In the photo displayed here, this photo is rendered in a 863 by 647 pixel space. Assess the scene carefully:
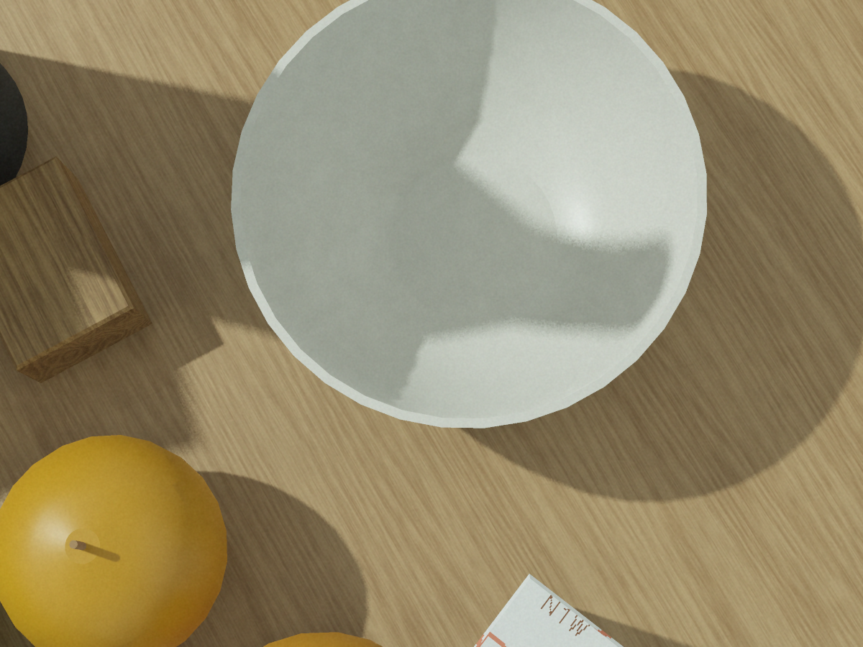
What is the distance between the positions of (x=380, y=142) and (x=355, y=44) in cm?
4.2

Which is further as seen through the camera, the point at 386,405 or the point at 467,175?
the point at 467,175

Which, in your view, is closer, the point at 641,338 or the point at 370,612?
the point at 641,338

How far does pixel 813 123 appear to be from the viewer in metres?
0.57

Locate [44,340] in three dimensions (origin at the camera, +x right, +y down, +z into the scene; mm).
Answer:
(-131, 6, 542)

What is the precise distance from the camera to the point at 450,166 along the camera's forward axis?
57.5 centimetres

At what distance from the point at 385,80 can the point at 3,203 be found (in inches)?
5.46

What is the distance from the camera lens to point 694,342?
1.846 ft

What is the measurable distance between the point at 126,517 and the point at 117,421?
0.08 metres

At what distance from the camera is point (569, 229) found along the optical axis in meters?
0.57

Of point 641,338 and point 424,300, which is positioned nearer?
point 641,338

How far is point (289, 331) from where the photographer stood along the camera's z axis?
512 mm

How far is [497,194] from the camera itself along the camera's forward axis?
57.2cm

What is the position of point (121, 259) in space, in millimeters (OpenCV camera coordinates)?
(-112, -23, 579)

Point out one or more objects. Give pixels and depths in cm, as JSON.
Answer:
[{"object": "block", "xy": [59, 275], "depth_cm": 54.6}]

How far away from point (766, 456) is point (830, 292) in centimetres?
6.3

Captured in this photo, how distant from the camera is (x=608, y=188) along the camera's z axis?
56.0cm

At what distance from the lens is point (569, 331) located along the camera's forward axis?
0.55 m
